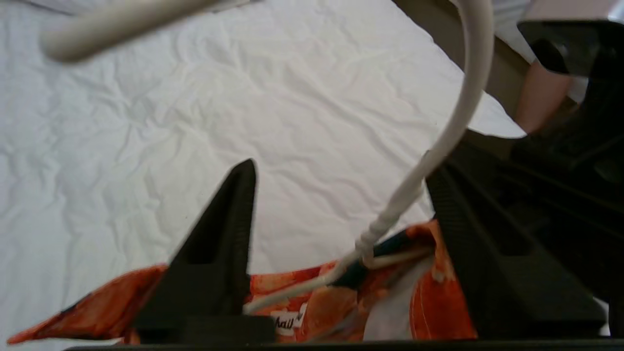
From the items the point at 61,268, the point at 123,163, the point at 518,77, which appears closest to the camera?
the point at 61,268

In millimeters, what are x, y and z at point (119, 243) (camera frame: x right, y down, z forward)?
(-280, 93, 454)

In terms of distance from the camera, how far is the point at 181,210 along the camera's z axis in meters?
0.486

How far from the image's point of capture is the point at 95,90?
0.609m

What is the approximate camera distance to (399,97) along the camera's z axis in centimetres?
64.0

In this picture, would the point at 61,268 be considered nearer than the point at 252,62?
Yes

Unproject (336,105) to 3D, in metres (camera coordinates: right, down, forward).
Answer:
(0.048, -0.146, 0.616)

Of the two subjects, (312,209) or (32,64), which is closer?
(312,209)

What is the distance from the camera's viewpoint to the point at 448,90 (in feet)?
2.174

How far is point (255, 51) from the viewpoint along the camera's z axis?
2.282 feet

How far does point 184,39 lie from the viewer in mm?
710

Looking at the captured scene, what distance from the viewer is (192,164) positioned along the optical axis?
0.529 metres

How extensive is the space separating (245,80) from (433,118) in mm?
383

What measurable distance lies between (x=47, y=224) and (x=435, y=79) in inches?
29.52

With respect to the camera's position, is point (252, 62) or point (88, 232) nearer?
point (88, 232)

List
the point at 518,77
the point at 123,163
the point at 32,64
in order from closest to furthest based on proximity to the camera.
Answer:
the point at 123,163 → the point at 32,64 → the point at 518,77

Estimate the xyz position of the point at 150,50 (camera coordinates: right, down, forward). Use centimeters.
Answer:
(-35.3, -28.4, 68.4)

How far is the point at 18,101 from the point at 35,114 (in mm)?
53

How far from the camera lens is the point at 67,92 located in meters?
0.602

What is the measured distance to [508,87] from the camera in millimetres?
1352

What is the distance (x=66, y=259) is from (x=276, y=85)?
455mm

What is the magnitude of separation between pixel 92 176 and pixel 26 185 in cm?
9.5

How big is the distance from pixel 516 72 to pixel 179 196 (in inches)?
56.50
